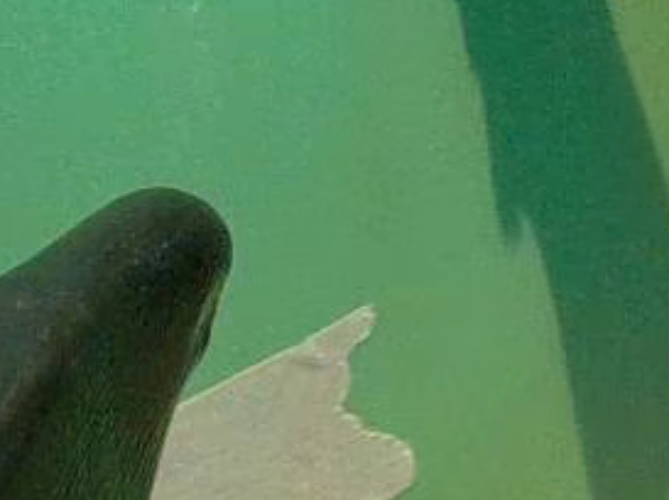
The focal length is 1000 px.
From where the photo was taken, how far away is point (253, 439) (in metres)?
0.179

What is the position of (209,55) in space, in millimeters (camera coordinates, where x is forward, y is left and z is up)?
(152, 19, 29)

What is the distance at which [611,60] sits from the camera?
0.195 m

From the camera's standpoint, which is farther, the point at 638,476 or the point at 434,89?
the point at 638,476

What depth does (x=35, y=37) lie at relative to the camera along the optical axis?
139mm

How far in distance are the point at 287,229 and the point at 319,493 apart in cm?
5.4

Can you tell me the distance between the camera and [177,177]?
0.510ft

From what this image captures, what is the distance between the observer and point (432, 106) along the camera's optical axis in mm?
176

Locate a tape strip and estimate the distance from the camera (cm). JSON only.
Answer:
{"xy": [260, 479], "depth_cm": 18.3}

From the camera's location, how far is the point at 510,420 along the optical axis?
0.699ft

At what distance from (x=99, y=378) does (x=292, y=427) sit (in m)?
0.112

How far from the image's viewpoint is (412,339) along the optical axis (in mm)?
191

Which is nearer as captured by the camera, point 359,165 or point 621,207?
point 359,165

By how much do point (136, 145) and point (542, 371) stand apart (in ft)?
0.347

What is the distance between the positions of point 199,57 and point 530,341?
9.7cm

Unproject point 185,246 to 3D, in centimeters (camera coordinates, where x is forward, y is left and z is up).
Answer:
(8.9, 1.3, 0.0)

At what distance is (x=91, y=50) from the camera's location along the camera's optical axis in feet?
0.469

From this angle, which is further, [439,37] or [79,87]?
[439,37]
